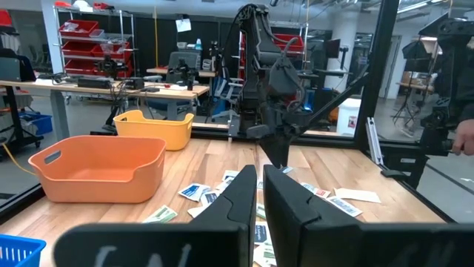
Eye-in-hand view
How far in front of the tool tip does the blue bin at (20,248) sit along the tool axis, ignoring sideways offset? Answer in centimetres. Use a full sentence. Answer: Moving straight along its axis, the tool tip reaches the level of the blue bin at (20,248) after 10 cm.
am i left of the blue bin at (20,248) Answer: No.
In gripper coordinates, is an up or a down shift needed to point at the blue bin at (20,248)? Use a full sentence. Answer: In the gripper's frame, pointing straight at the blue bin at (20,248) requires the gripper to move down.
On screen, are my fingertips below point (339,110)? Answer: Yes.
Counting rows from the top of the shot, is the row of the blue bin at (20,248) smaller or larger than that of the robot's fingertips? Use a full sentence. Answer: The row number is larger for the blue bin at (20,248).
